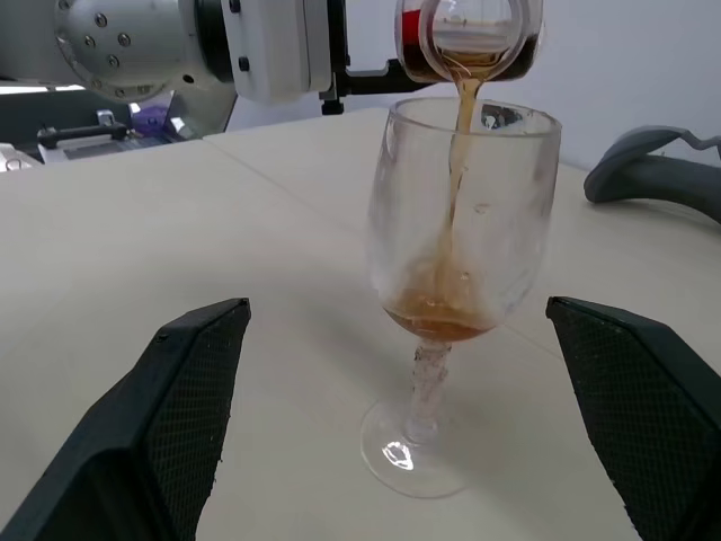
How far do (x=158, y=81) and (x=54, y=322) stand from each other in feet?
0.743

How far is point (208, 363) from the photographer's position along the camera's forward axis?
0.253ft

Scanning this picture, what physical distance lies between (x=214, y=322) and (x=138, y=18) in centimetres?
17.2

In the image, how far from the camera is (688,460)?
0.201ft

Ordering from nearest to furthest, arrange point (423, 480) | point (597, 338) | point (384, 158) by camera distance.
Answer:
point (597, 338)
point (384, 158)
point (423, 480)

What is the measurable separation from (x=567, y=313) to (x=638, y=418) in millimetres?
30

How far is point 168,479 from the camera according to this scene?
0.063m

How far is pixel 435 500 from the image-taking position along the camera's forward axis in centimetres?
22.7

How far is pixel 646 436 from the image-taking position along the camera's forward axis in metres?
0.070

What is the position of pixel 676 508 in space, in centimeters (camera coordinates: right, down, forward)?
(4.6, 3.4, 6.4)

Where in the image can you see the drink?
(456, 169)

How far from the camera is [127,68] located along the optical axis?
0.649 ft

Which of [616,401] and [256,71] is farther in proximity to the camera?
[256,71]

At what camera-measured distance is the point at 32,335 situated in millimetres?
321

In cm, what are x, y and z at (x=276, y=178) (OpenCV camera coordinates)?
(-10.3, -12.1, 58.5)

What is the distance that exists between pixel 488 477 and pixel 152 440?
0.732ft

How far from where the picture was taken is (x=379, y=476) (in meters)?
0.236

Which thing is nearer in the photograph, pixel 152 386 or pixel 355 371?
pixel 152 386
